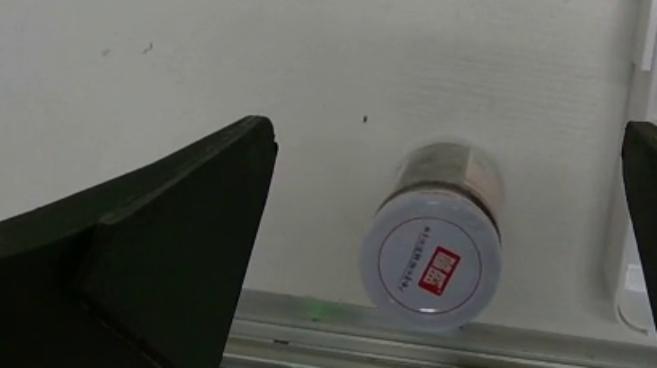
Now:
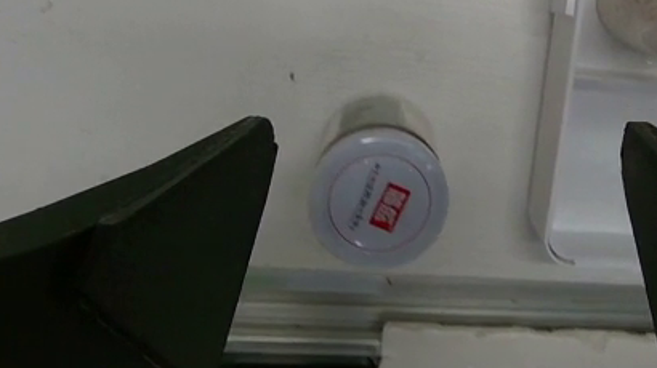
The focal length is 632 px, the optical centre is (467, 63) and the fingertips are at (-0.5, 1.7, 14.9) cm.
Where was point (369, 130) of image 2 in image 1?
[424, 188]
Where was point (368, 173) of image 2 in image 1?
[418, 235]
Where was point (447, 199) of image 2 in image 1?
[500, 265]
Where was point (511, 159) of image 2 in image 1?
[586, 213]
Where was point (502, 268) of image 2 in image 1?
[574, 323]
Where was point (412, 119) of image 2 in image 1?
[476, 173]
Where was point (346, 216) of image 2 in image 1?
[396, 275]
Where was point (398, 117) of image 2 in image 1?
[459, 173]
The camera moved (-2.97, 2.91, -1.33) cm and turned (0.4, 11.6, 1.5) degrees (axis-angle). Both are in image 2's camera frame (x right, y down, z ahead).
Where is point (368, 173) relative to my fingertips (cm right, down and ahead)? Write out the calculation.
In image 1: (418, 235)
Lens distortion: small
Corrected for the turn = (418, 235) rotated by (-0.4, -11.6, -1.5) degrees = (290, 249)
Disparity in x = 290 - 368 = -78 px
Pixels from centre = 290 - 467 = -177 px
Depth = (focal length · move right - pixels from centre · move ahead) / disparity = (632 · (-2.97) - (-177) · (-1.33)) / (-78) = (-1877.04 - 235.41) / (-78) = -2112.45 / (-78) = 27.1 cm
Right of the camera = (x - centre x) · depth / focal length = (368 - 467) · 27.1 / 632 = -4.2 cm
Down from the camera = (y - centre y) · depth / focal length = (173 - 63) · 27.1 / 632 = 4.7 cm
From the fingertips = (right, down, depth) - fingertips = (-4.2, 4.7, 27.1) - (-0.5, 1.7, 14.9) = (-3.7, 3.0, 12.2) cm
Between the fingers? no
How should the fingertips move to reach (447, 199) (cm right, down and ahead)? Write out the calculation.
In image 1: (500, 265)
Lens distortion: small
Corrected for the turn = (500, 265) rotated by (-0.4, -11.6, -1.5) degrees = (377, 273)
Disparity in y = 273 - 199 = 74 px
Pixels from centre = 273 - 63 = 210 px
Depth = (focal length · move down - pixels from centre · move ahead) / disparity = (632 · 2.91 - 210 · (-1.33)) / 74 = (1839.12 - (-279.3)) / 74 = 2118.42 / 74 = 28.6 cm
Right of the camera = (x - centre x) · depth / focal length = (447 - 467) · 28.6 / 632 = -0.9 cm
Down from the camera = (y - centre y) · depth / focal length = (199 - 63) · 28.6 / 632 = 6.2 cm
From the fingertips = (right, down, depth) - fingertips = (-0.9, 6.2, 28.6) - (-0.5, 1.7, 14.9) = (-0.4, 4.5, 13.7) cm
Between the fingers? no
